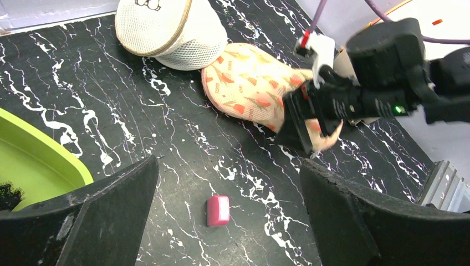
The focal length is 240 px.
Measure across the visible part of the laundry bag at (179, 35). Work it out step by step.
True size ≈ 19.5 cm
Opposite edges: (116, 35), (226, 35)
Apparent size = 226 - 116 = 110 px
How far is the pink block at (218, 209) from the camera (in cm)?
33.6
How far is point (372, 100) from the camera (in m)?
0.303
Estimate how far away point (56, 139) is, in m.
0.338
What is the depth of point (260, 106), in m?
0.446
